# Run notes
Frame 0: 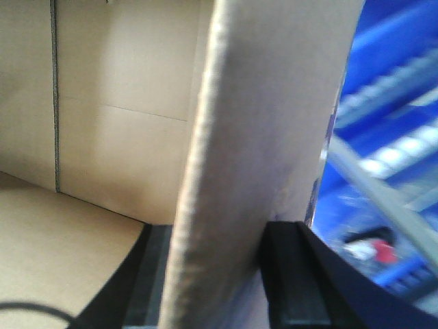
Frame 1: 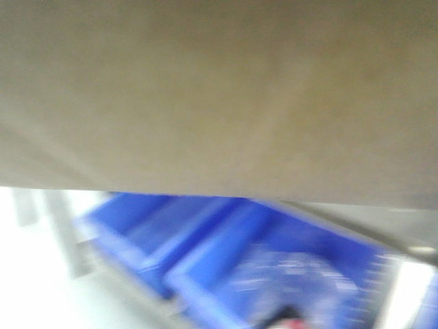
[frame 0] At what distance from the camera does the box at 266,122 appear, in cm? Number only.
8.6
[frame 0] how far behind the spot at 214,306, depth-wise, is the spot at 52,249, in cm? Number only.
22.1
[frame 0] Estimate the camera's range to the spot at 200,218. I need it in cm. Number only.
6.9
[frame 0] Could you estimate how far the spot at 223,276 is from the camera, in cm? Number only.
8.1
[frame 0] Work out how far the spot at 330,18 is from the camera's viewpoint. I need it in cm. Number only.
11.8
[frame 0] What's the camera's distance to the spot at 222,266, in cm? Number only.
7.9
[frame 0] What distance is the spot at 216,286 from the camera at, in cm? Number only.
7.9
